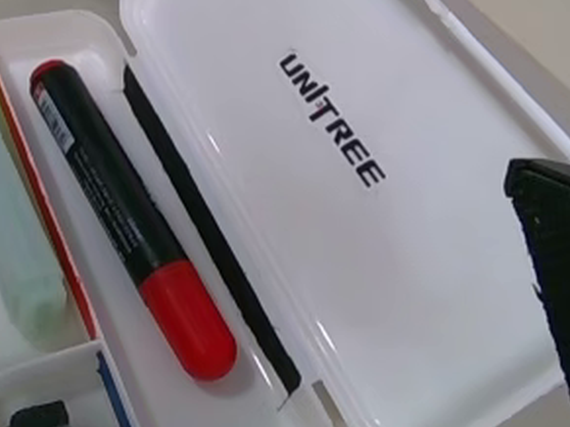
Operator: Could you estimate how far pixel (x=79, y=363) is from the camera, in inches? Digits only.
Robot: 8.7
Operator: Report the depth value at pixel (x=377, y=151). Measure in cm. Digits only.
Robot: 24.1
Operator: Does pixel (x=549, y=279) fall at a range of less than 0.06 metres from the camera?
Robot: No.
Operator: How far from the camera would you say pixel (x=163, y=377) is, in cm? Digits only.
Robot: 23.4
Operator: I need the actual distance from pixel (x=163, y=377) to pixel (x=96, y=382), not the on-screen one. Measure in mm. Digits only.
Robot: 20
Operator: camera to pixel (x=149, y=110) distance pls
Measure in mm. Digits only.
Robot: 285
